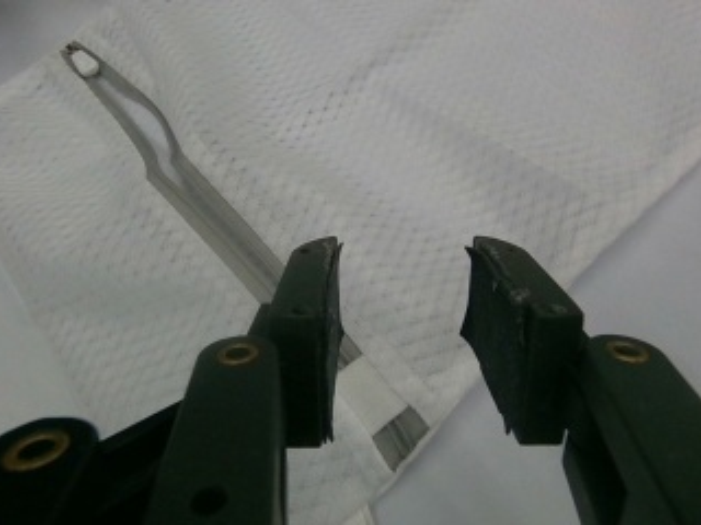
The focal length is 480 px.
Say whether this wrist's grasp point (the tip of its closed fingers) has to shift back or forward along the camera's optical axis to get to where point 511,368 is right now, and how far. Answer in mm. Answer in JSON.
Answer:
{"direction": "back", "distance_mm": 33}

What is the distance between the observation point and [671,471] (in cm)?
4.8

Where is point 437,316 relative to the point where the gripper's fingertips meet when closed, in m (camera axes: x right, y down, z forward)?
(0.016, 0.013, 0.059)

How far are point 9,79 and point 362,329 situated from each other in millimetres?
256

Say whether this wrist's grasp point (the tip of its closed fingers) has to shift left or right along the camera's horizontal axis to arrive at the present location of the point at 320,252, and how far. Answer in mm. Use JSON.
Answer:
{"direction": "left", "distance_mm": 21}

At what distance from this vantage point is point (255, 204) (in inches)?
8.05

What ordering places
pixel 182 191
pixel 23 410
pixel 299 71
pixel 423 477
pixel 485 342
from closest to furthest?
pixel 485 342 < pixel 423 477 < pixel 23 410 < pixel 182 191 < pixel 299 71

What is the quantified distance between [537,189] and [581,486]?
0.146 m

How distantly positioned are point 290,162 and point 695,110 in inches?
7.05

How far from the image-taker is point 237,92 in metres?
0.235

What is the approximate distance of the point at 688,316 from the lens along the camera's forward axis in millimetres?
161

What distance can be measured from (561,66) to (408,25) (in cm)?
8.2

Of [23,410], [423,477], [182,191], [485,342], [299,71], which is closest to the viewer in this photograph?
[485,342]

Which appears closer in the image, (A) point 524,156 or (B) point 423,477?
(B) point 423,477

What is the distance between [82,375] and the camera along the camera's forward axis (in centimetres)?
18.7

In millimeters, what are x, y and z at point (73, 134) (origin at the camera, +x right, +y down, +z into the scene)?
(-141, -65, 250)

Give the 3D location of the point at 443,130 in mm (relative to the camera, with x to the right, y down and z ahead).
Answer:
(42, -60, 213)

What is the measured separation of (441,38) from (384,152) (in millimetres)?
77

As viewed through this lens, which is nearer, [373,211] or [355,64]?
[373,211]

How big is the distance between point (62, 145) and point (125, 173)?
4.8cm

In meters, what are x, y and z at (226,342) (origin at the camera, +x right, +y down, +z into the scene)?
(-0.019, 0.012, 0.074)

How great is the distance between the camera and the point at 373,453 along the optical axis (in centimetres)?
15.5

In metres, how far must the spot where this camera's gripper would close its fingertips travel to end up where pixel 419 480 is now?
0.074

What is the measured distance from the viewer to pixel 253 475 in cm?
5.1

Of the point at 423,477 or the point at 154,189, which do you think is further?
the point at 154,189

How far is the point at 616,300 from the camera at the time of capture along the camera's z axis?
0.167 meters

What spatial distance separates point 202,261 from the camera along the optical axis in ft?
0.649
